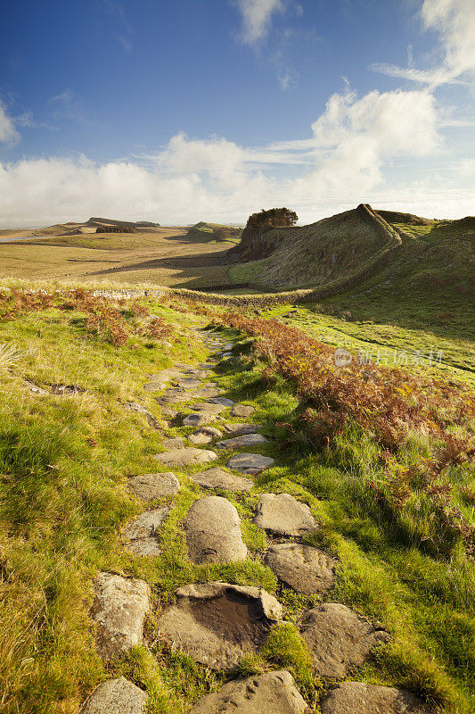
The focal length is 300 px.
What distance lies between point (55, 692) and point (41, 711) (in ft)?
0.35

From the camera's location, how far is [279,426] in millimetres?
7000

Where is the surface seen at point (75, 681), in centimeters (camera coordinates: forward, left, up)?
(217, 117, -234)

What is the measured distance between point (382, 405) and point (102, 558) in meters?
5.85

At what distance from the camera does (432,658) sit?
8.23ft

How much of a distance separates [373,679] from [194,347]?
43.1 ft

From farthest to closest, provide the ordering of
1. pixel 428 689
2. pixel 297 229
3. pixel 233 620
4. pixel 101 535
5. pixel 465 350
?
pixel 297 229
pixel 465 350
pixel 101 535
pixel 233 620
pixel 428 689

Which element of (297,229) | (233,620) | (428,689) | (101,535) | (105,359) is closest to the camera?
(428,689)

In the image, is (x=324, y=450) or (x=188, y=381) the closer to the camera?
(x=324, y=450)

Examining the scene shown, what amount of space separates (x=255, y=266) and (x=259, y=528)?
221 feet

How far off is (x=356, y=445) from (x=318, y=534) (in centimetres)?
213

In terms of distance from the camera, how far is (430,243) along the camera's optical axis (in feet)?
133

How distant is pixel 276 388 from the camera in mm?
9195

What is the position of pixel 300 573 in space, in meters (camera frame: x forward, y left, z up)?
(3.46, -0.73, -2.48)

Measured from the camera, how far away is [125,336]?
37.4 ft

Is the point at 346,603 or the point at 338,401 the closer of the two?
the point at 346,603

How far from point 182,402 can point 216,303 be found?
88.0 ft

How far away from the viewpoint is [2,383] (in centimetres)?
537

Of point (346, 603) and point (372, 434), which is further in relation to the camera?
point (372, 434)

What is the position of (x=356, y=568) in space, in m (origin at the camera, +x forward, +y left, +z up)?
(3.45, -1.37, -2.42)

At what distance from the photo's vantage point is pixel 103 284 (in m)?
26.2

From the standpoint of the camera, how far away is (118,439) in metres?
5.41

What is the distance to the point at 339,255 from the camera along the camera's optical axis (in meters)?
48.1
